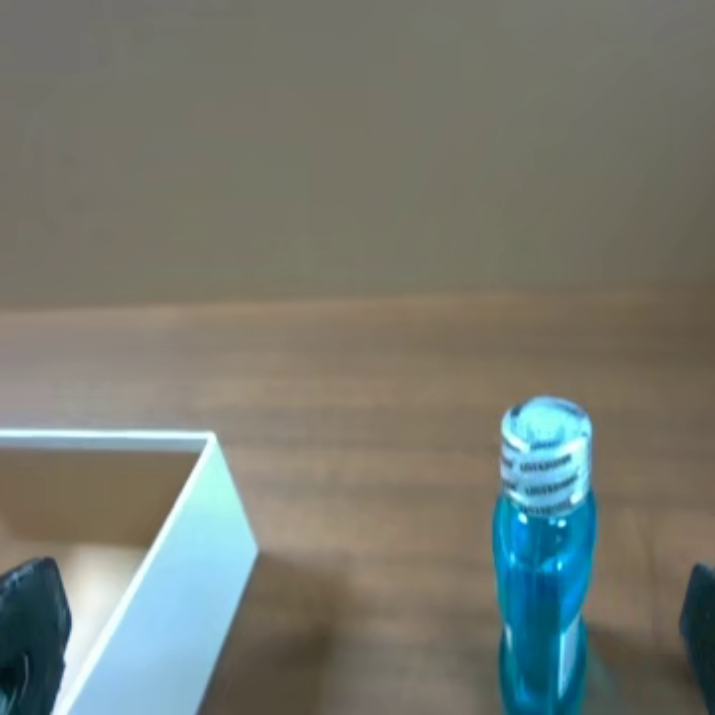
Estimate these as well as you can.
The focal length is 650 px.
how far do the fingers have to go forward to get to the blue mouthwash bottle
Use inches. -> 4.4 in
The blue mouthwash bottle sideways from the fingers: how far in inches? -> right: 2.1 in
